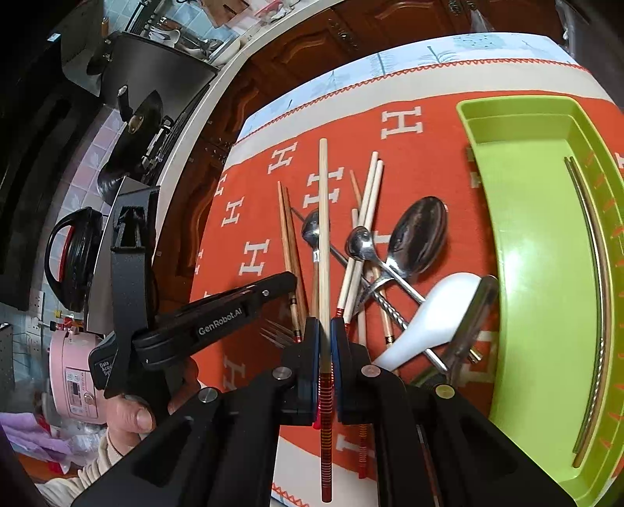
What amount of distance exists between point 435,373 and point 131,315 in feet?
0.626

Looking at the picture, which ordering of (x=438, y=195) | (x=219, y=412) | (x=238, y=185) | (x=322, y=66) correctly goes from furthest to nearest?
(x=322, y=66) → (x=238, y=185) → (x=438, y=195) → (x=219, y=412)

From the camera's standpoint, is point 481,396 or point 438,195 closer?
point 481,396

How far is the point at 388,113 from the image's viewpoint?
22.2 centimetres

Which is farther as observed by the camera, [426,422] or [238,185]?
[238,185]

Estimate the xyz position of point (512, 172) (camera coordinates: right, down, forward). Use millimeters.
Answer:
(152, -76, 135)

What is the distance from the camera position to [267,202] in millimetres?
302

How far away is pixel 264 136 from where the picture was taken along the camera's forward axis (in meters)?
0.366

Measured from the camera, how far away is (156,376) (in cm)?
12.0

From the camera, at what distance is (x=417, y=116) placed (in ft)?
0.658

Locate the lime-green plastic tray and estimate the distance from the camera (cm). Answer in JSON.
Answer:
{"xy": [518, 242], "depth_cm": 12.7}

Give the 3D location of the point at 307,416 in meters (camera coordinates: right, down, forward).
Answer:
(-0.005, 0.049, 0.068)

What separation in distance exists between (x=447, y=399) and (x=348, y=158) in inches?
9.45

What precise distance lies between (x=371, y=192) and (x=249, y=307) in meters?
0.139

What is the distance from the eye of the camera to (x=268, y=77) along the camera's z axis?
660mm

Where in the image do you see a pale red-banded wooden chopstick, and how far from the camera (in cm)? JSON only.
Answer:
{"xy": [323, 242], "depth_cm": 13.9}

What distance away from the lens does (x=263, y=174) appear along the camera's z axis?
0.328 metres

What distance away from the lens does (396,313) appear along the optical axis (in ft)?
0.534

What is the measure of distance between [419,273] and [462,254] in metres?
0.038
